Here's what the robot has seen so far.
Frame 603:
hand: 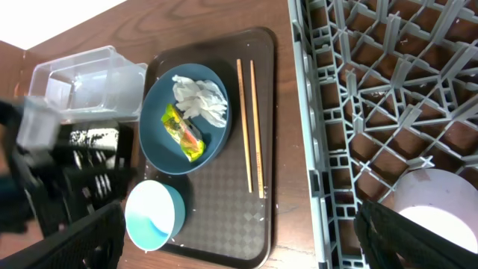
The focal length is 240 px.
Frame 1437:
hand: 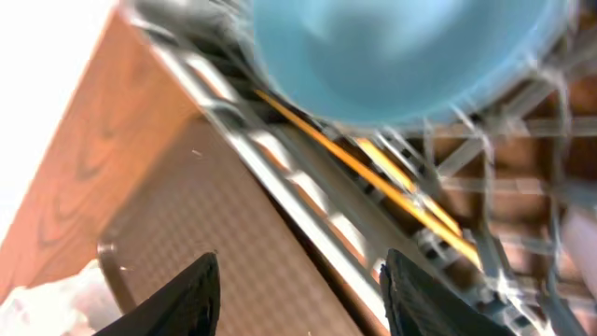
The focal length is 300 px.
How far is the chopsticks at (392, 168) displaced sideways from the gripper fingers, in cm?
right 7.3
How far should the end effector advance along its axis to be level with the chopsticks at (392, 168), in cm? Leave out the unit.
13.8
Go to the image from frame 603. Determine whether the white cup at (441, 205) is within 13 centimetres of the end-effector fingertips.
No.
